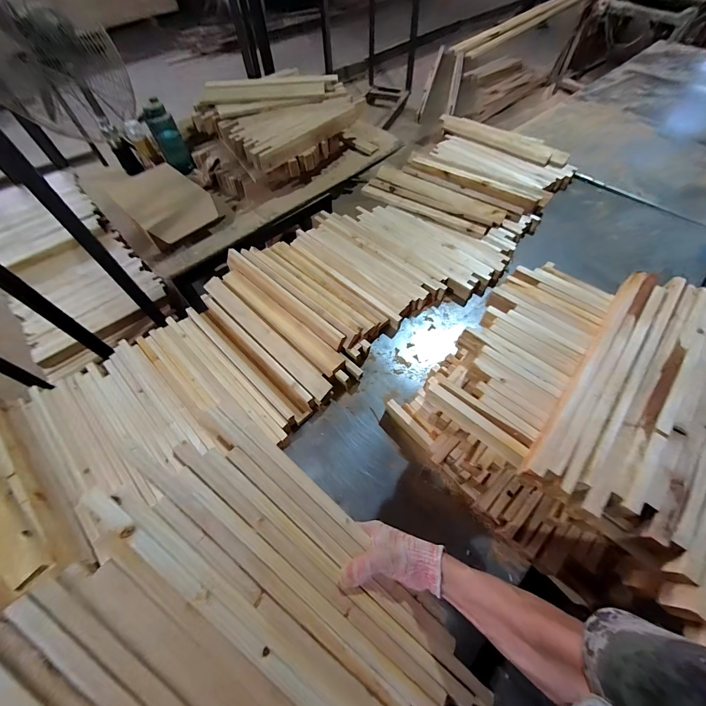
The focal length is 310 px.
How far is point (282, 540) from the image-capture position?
0.41 meters

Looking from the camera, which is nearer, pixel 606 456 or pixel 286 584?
pixel 286 584

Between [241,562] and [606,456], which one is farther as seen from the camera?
[606,456]

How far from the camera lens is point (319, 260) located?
1.01 metres

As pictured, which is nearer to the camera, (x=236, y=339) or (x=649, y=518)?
(x=649, y=518)

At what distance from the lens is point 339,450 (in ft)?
2.40

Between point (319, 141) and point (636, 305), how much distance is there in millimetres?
1155

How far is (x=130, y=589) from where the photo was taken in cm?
33.2

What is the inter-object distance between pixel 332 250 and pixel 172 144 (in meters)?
0.88

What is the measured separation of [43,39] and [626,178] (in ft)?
8.00

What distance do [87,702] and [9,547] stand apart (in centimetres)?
43.3

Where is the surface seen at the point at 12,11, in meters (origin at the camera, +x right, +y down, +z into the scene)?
(-1.265, -1.270, 1.138)

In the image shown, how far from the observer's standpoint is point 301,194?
1.22m

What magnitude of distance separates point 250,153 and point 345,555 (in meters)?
1.24

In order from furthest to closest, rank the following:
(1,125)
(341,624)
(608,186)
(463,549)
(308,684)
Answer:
(1,125) > (608,186) > (463,549) > (341,624) > (308,684)

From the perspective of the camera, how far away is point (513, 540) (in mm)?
555

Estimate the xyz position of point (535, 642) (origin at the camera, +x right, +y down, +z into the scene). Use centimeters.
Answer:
(19.7, 31.2, 33.1)

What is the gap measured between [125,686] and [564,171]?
175.0 cm

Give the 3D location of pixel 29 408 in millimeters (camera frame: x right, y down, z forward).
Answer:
(-784, 134, 741)

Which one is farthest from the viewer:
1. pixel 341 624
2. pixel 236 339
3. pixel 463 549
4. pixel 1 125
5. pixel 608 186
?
pixel 1 125

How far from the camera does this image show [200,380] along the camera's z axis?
79.7cm

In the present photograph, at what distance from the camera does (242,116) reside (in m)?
1.20

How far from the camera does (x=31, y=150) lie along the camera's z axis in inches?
63.56
